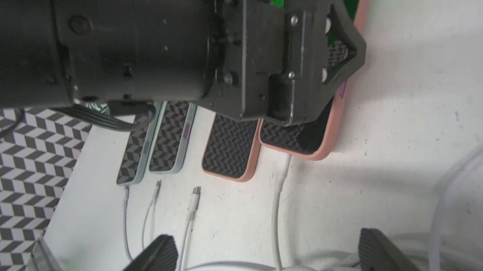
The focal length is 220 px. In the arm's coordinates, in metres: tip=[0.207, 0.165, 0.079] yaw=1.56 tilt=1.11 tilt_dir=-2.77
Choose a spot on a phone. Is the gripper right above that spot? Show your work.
Phone: pixel (306, 140)
Going straight down, the gripper lands at: (321, 242)
Offset right in the picture ≈ 0.007 m (measured in the arm's xy plane; from this camera angle, the point appears left of the landing spot)
Offset up in the picture ≈ 0.060 m
Picture right, in the arm's axes = (cos(yaw), sin(yaw)) = (cos(1.56), sin(1.56)) = (0.011, 1.000)
Picture up, in the arm's axes = (-sin(yaw), cos(yaw)) = (-1.000, 0.011)
Move = offset right × picture right + offset up × picture up = 0.007 × (0.011, 1.000) + 0.060 × (-1.000, 0.011) = (-0.060, 0.008) m
Target = tip + move = (0.207, 0.165) + (-0.060, 0.008) = (0.147, 0.173) m
Distance to move = √((-0.060)² + 0.008²) = 0.061 m
Lined up (within 0.02 m)? 0.061 ≥ 0.02, so no
